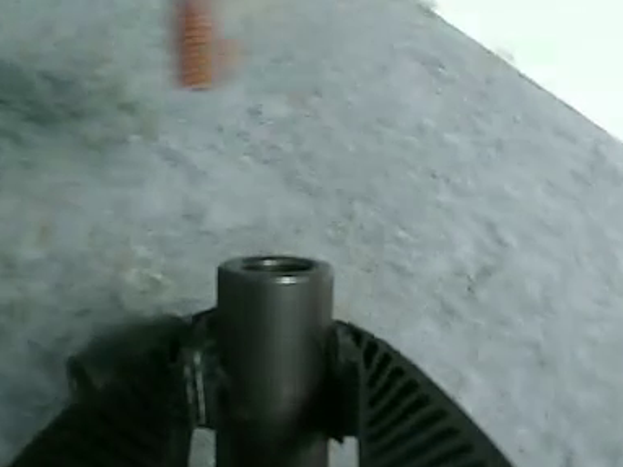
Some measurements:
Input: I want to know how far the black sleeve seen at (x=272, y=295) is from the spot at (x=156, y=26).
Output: Somewhere around 11 in.
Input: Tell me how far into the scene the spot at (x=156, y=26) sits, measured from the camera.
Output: The depth is 14 in.
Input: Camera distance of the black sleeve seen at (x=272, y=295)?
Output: Maybe 4 in.
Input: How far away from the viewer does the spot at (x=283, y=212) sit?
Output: Somewhere near 11 in.
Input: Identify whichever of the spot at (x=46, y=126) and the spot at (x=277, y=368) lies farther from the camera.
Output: The spot at (x=46, y=126), I'd say.
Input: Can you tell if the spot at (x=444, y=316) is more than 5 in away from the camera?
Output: Yes.
